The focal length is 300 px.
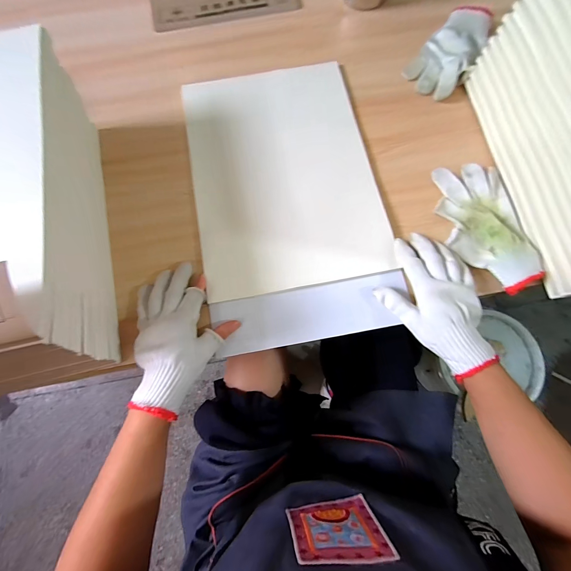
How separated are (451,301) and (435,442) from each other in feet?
0.80

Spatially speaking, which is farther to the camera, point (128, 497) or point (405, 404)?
point (405, 404)

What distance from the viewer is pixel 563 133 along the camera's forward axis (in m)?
0.35

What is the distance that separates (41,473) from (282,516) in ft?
4.18

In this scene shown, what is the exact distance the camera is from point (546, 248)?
0.38 m

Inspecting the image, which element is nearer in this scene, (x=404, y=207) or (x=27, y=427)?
(x=404, y=207)

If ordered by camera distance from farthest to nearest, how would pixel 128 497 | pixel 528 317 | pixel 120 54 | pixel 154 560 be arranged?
1. pixel 528 317
2. pixel 154 560
3. pixel 120 54
4. pixel 128 497

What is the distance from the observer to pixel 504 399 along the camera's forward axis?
1.013ft

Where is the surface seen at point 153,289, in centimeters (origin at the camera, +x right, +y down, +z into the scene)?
(-17.0, 0.5, 38.0)

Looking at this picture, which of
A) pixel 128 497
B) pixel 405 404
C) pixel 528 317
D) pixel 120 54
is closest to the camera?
pixel 128 497

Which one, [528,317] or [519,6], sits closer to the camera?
[519,6]

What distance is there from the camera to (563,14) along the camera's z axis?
1.087ft

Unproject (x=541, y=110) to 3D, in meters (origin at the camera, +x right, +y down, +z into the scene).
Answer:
(0.321, -0.220, 0.372)

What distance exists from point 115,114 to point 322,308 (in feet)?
1.63

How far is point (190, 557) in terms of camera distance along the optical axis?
416 mm

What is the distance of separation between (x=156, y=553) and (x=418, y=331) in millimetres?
1195

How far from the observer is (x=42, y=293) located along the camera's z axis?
252mm

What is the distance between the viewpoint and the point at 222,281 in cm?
39.9

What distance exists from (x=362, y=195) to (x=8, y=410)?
1510mm

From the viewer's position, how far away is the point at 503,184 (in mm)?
430

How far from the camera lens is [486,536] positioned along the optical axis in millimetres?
254

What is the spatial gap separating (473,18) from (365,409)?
2.174 feet

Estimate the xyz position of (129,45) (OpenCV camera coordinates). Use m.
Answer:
(-0.275, -0.422, 0.522)
